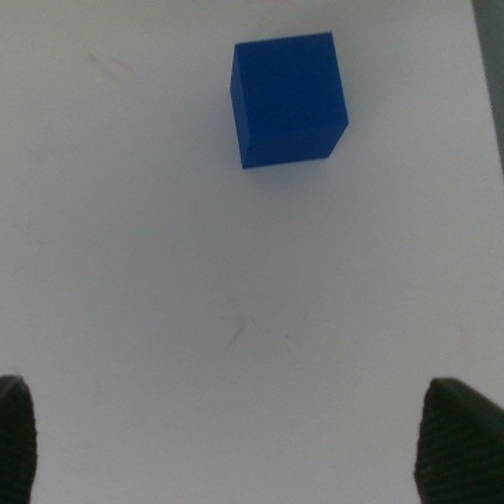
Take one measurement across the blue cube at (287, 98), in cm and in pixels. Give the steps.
Real span ~ 6.4 cm
Edge pixels: (280, 39), (296, 160)
Span in the image = sqrt((296 - 280)**2 + (160 - 39)**2) = 122 px
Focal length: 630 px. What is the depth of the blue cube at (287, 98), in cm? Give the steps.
Distance from the camera = focal length * real span / span in the image = 630 * 6.4 / 122 = 33.0 cm
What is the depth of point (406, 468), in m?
0.33
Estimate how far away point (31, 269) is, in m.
0.35
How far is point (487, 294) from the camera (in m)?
0.34
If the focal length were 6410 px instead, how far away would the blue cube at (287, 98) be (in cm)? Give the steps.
Distance from the camera = focal length * real span / span in the image = 6410 * 6.4 / 122 = 336.3 cm
